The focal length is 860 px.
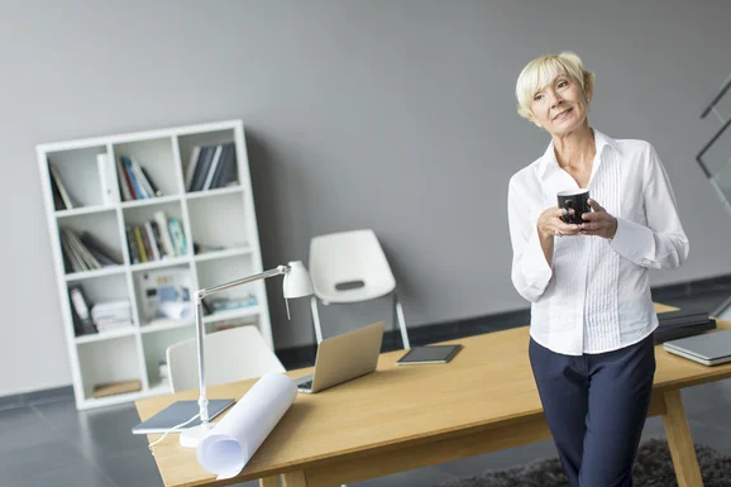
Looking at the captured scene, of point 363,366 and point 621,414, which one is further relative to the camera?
point 363,366

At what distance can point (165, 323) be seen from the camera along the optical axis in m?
5.47

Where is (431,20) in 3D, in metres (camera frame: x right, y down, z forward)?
(0.47, -1.57, 6.06)

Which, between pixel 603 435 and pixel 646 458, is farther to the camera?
pixel 646 458

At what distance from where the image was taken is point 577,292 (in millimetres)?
2230

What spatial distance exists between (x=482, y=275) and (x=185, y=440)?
13.7ft

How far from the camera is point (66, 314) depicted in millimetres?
5347

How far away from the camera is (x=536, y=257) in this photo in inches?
87.2

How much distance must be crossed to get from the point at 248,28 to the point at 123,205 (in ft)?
4.80

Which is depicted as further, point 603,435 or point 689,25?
point 689,25

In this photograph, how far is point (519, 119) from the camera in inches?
248

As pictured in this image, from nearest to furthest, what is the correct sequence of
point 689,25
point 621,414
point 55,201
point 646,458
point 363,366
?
point 621,414
point 363,366
point 646,458
point 55,201
point 689,25

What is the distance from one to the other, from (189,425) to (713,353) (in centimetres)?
158

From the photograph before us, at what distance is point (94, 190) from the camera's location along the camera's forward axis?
5580mm

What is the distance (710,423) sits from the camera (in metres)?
3.97

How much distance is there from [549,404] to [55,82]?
431cm

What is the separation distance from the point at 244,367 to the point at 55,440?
6.57 feet

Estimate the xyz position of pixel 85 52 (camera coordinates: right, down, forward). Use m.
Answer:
(-1.81, -1.23, 5.52)

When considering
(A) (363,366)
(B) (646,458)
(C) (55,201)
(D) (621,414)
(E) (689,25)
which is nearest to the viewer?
(D) (621,414)

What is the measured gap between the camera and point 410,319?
621cm

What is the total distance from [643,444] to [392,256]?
2.74m

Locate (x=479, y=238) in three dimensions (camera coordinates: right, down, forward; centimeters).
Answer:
(84, -4, 627)

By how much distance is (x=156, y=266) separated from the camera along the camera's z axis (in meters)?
5.41
